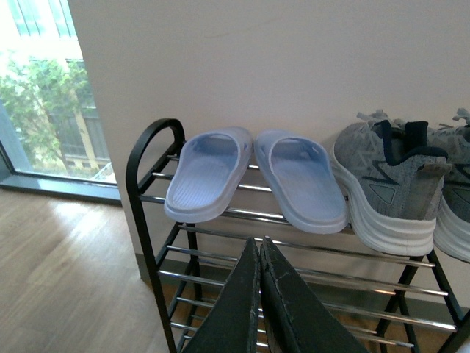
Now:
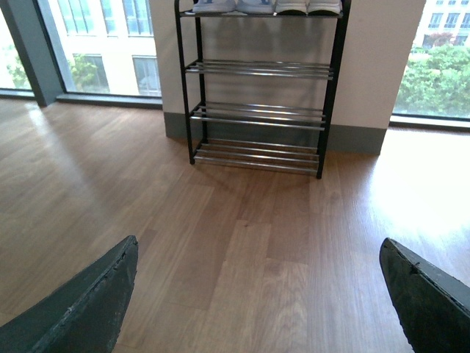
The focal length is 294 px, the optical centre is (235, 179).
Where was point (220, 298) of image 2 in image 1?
hidden
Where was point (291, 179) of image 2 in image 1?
hidden
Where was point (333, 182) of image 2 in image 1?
hidden
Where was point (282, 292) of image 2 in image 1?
hidden
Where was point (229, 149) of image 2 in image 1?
hidden
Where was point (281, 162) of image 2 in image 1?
hidden
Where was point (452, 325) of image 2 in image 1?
on the gripper
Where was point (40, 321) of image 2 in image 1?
on the gripper
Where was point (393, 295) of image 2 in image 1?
on the gripper
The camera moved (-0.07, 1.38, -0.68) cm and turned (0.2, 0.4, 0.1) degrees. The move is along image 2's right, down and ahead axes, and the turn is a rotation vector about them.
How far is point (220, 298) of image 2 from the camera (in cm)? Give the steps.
Match in image 1: hidden, so can't triangulate
Estimated depth: about 66.2 cm
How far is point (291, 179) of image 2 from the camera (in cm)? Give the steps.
Match in image 1: hidden, so can't triangulate
Estimated depth: about 107.0 cm
